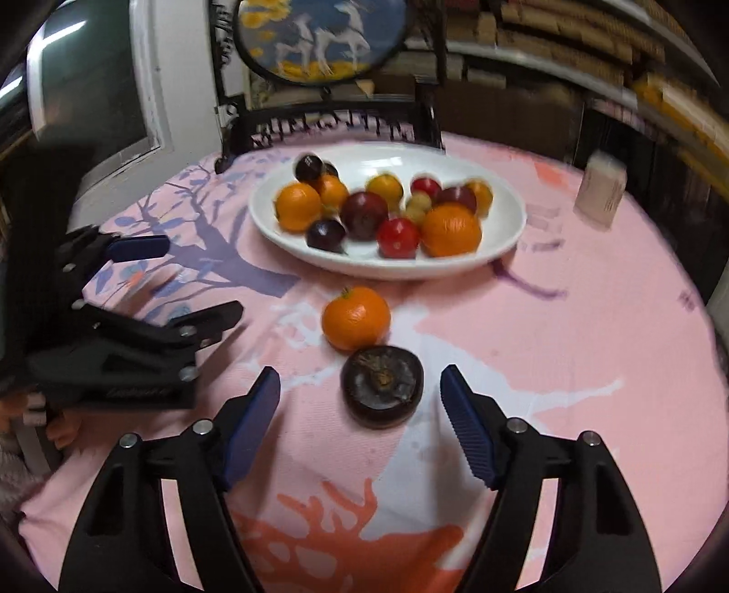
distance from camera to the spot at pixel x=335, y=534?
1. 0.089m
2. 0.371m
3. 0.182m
1. 0.089m
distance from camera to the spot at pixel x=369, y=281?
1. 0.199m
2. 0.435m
1. 0.199m
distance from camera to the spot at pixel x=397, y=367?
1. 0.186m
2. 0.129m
2. 0.129m
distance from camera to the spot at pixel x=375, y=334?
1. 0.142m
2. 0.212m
1. 0.142m
